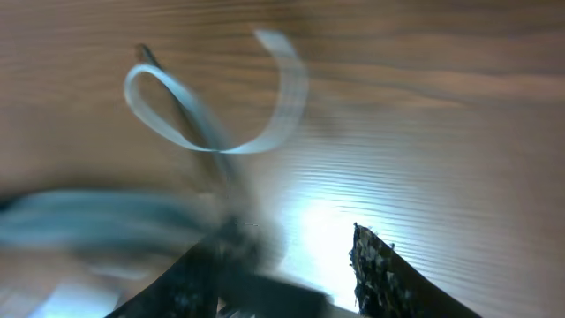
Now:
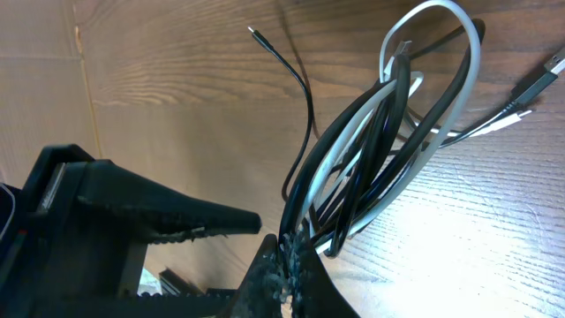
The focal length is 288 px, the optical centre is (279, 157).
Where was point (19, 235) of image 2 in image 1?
moved
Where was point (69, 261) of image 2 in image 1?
moved
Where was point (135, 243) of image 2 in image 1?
moved
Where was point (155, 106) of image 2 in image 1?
[38, 104]
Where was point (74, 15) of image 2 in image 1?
out of view
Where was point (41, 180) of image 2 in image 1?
moved
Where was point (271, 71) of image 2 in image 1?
[210, 73]
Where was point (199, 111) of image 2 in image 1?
[109, 115]
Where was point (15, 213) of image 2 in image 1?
moved
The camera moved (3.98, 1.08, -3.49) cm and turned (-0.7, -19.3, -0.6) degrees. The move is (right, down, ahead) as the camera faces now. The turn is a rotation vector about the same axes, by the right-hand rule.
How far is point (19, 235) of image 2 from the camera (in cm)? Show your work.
In image 1: it moved, so can't triangulate
Depth ≈ 10.9 cm
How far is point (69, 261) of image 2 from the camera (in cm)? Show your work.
In image 1: it moved, so can't triangulate
Depth ≈ 11.4 cm
